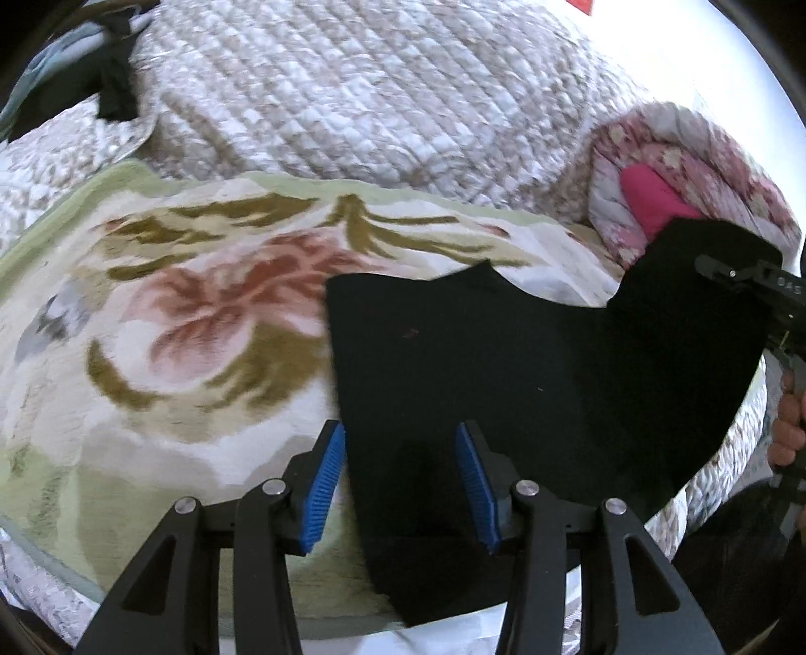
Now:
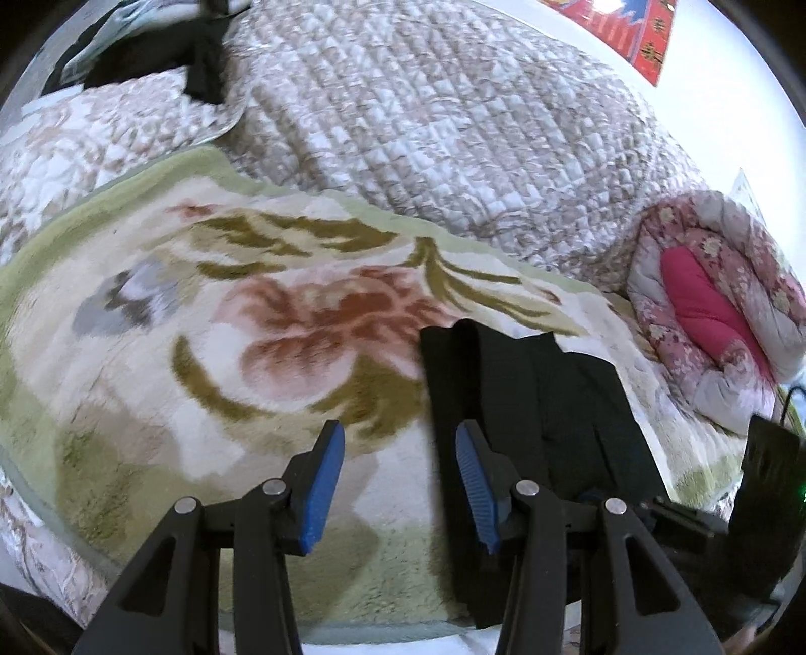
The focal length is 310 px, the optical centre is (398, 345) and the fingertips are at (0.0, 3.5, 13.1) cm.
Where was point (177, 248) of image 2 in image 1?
[92, 261]
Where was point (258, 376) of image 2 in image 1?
[162, 363]
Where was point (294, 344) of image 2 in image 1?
[199, 326]
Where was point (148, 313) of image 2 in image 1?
[64, 326]
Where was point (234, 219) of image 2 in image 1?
[144, 221]
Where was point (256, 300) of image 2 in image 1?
[165, 292]
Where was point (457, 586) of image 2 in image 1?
[374, 575]
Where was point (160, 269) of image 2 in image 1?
[78, 285]
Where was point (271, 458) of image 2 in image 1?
[164, 440]
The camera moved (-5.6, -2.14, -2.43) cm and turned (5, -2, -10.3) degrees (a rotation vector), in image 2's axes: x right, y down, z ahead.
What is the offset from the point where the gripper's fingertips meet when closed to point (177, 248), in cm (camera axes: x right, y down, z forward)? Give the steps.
Match in image 1: (92, 261)
Lens distortion: too large to triangulate
Depth by eye ≈ 19.3 cm
Right of the camera ≈ -17.8 cm
Down from the camera ≈ -7.9 cm
Offset = (right, down, depth) - fingertips = (-17.8, -7.9, 19.3) - (0.0, 3.5, 13.1) = (-17.8, -11.4, 6.2) cm
Between the fingers? no
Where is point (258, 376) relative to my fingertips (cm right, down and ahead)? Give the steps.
Match in image 1: (162, 363)
Lens distortion: too large to triangulate
Depth by eye ≈ 18.5 cm
Right of the camera ≈ -9.1 cm
Down from the camera ≈ 1.9 cm
Offset = (right, down, depth) - fingertips = (-9.1, 1.9, 18.5) - (0.0, 3.5, 13.1) = (-9.1, -1.6, 5.4) cm
Between the fingers? no
